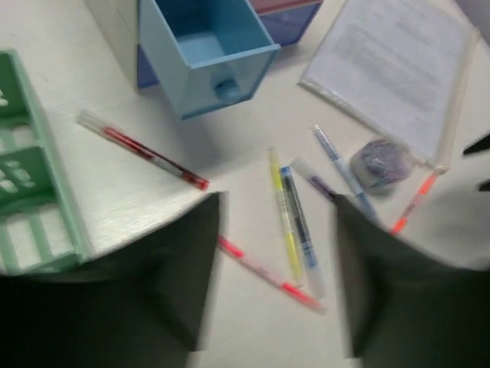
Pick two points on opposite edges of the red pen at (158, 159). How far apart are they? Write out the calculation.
Physical size ~ 14.3 cm
Opposite edges: (79, 115), (207, 187)
Size in pixels = sqrt((207 - 79)**2 + (187 - 115)**2) = 147 px
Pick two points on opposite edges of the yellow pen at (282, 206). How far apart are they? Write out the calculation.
Physical size ~ 14.9 cm
Opposite edges: (270, 149), (299, 283)
Size in pixels = sqrt((299 - 270)**2 + (283 - 149)**2) = 137 px
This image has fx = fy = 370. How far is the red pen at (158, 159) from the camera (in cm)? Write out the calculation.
Distance from the camera = focal length * physical size / size in pixels = 370 * 14.3 / 147 = 36.0 cm
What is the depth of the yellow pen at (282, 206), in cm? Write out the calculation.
Distance from the camera = focal length * physical size / size in pixels = 370 * 14.9 / 137 = 40.2 cm
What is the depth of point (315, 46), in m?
0.511
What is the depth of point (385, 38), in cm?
57.0
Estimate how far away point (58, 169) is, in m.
0.250
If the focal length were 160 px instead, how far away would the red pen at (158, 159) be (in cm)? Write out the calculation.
Distance from the camera = focal length * physical size / size in pixels = 160 * 14.3 / 147 = 15.6 cm
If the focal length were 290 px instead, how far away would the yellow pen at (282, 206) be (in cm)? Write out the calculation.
Distance from the camera = focal length * physical size / size in pixels = 290 * 14.9 / 137 = 31.5 cm
